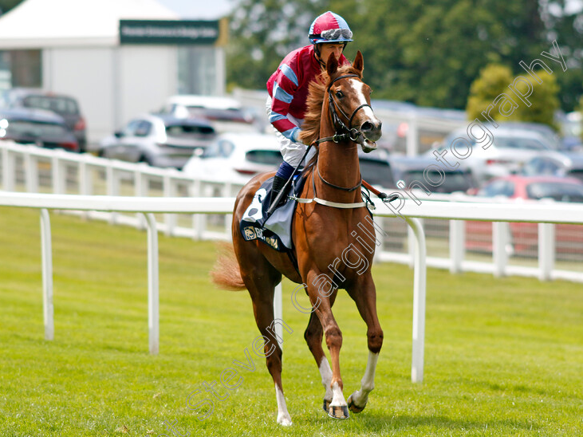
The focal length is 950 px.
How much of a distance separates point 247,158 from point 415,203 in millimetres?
11157

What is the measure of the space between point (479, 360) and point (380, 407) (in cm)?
220

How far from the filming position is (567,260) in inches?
550

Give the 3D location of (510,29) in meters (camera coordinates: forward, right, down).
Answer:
(58.39, 13.53, -11.68)

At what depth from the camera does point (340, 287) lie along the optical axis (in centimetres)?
544

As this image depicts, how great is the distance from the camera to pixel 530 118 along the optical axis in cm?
4218

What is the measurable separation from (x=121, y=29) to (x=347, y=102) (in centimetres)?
2832

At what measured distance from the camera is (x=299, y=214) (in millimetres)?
5484

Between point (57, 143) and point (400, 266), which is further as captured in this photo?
point (57, 143)

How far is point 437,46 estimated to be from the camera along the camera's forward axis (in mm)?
55767

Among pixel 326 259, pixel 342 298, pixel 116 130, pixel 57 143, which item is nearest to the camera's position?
pixel 326 259

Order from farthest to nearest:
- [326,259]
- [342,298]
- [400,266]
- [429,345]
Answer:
[400,266], [342,298], [429,345], [326,259]

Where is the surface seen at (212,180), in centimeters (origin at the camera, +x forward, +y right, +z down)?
(1599, -133, -64)

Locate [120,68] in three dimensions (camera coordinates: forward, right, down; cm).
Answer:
(3277, -590, -520)

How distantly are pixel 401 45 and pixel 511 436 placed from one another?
54544mm

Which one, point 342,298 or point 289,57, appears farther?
point 342,298

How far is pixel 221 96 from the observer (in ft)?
116

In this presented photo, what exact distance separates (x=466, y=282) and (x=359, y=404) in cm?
862

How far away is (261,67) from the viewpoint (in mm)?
69973

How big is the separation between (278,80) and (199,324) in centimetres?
416

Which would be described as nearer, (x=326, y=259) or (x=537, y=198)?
(x=326, y=259)

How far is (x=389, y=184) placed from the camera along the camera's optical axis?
16.4m

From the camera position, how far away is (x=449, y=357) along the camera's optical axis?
7.83m
